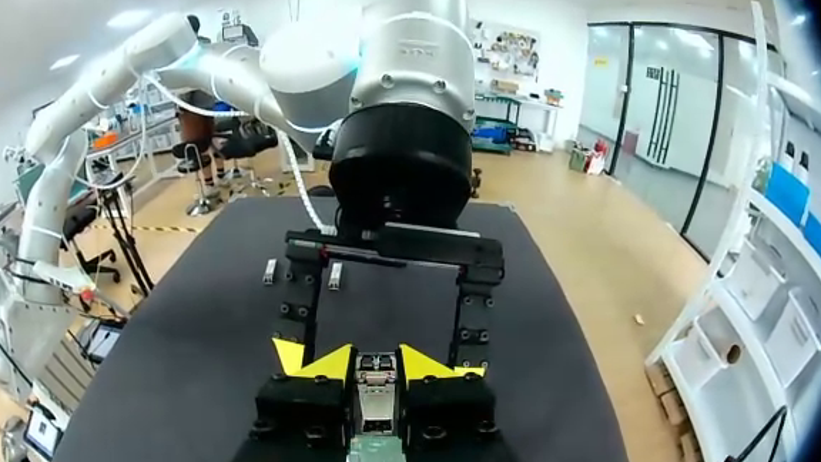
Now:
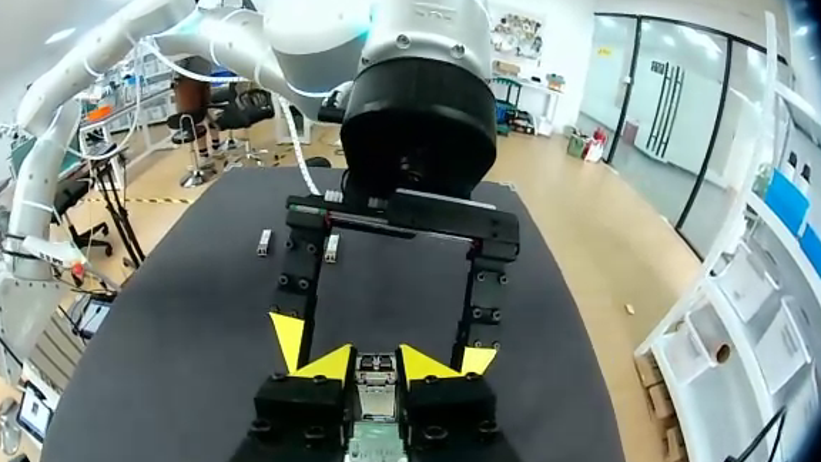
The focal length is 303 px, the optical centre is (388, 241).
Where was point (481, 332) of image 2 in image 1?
[468, 353]
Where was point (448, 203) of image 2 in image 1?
[434, 233]
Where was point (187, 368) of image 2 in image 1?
[195, 390]
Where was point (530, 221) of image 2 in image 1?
[530, 240]
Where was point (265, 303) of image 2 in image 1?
[268, 329]
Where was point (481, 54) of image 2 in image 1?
[462, 87]
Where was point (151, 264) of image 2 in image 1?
[159, 291]
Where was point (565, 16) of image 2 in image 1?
[559, 30]
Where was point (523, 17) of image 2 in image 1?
[518, 34]
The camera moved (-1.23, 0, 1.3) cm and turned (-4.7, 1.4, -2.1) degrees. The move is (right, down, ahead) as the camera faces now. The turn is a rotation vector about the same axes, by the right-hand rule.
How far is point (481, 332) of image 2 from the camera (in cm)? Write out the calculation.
Match in image 1: (468, 353)
Lens distortion: too large to triangulate
Depth by eye ≈ 15.0 cm
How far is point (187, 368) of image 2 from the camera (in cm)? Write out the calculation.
Match in image 1: (195, 390)
Lens distortion: too large to triangulate
Depth by eye ≈ 26.0 cm
